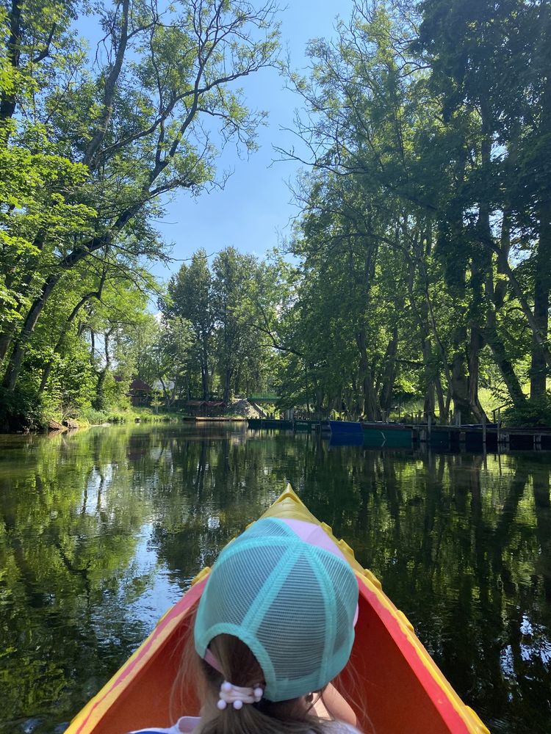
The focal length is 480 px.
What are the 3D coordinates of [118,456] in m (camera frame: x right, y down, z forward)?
(-5.14, 2.95, 15.88)

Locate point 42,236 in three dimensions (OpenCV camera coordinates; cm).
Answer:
(-762, -427, 1588)

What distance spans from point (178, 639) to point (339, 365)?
2798cm

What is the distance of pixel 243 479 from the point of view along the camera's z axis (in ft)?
38.5

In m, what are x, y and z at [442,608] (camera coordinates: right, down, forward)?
(1.53, 2.22, 4.44)

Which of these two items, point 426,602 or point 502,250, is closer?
point 426,602

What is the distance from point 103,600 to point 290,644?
4.11 meters

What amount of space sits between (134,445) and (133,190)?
33.8 feet

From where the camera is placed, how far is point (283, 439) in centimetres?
2894

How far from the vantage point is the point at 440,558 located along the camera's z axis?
591 centimetres

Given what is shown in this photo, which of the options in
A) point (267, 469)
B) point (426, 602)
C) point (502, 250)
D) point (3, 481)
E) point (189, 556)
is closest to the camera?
point (426, 602)

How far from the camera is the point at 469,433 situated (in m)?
21.2

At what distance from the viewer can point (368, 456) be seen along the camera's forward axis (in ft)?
59.9

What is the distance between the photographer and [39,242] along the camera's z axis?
1683 centimetres

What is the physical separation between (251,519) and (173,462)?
7.90 meters

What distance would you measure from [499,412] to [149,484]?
56.1 feet

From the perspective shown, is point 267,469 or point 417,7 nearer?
point 267,469

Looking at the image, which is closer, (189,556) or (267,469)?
(189,556)

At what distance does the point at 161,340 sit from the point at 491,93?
49735 mm

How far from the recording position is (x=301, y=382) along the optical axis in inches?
1459

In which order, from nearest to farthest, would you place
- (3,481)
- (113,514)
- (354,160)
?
(113,514) < (3,481) < (354,160)

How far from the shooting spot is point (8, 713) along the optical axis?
2879 millimetres

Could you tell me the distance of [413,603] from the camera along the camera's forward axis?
4531 millimetres
